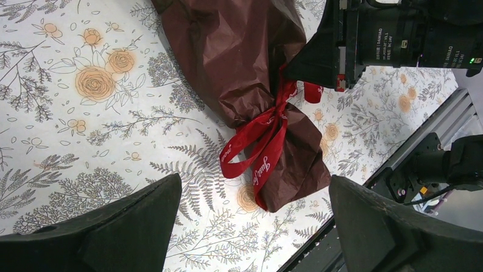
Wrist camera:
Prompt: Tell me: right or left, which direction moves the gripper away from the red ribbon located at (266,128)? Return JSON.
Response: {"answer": "left"}

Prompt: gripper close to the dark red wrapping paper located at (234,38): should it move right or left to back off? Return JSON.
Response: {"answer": "right"}

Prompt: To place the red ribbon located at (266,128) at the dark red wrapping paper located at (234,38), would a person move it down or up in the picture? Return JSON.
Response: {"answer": "up"}

